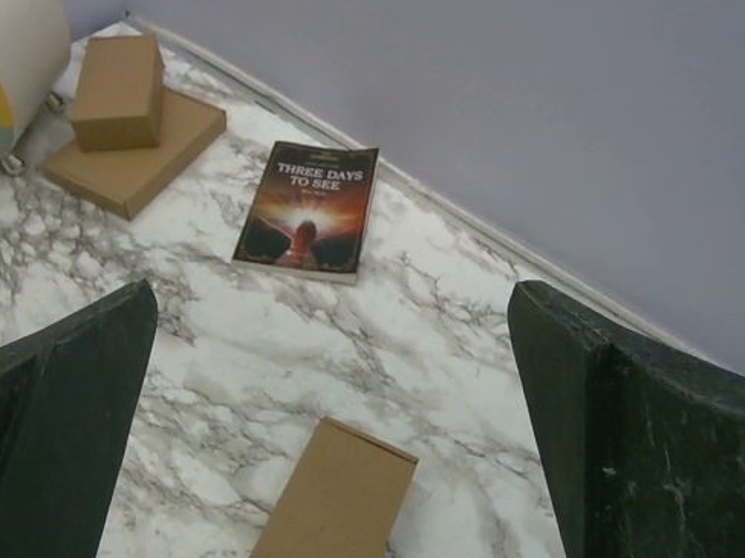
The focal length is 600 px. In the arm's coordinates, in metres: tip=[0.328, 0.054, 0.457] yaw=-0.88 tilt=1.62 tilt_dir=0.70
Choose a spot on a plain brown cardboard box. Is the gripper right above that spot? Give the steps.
Plain brown cardboard box: pixel (328, 531)
Going straight down, the gripper lands: below the picture
Error right in the picture ≈ 0.015 m
Error up in the picture ≈ 0.047 m
Picture right, in the arm's axes = (cos(yaw), sin(yaw)) = (cos(-0.88), sin(-0.88)) = (0.637, -0.771)
Picture up, in the arm's axes = (-sin(yaw), cos(yaw)) = (0.771, 0.637)
Move = error right × picture right + error up × picture up = 0.015 × (0.637, -0.771) + 0.047 × (0.771, 0.637) = (0.046, 0.018) m
Goal = tip + move = (0.328, 0.054) + (0.046, 0.018) = (0.374, 0.072) m
Distance to move = √(0.046² + 0.018²) = 0.049 m
Lined up (within 0.02 m)? 0.049 ≥ 0.02, so no
